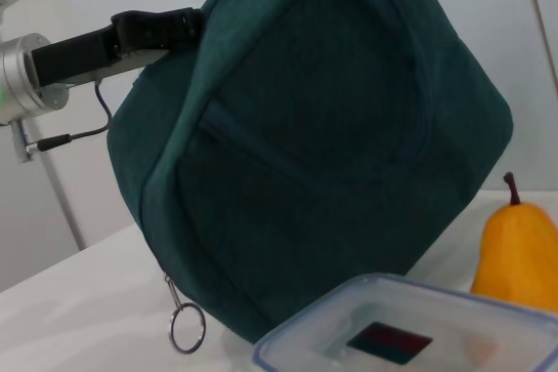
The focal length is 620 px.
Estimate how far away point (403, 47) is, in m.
0.330
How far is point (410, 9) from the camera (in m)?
0.328
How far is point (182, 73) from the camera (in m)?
0.366
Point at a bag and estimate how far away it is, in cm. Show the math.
Pixel: (325, 147)
Opposite edges: (143, 233), (459, 36)
Size in the image = √((459 − 143)² + (233 − 36)²) = 372 px
Real size ≈ 21.1 cm
Depth = focal length × real size ÷ size in the image = 620 × 21.1 ÷ 372 = 35.2 cm
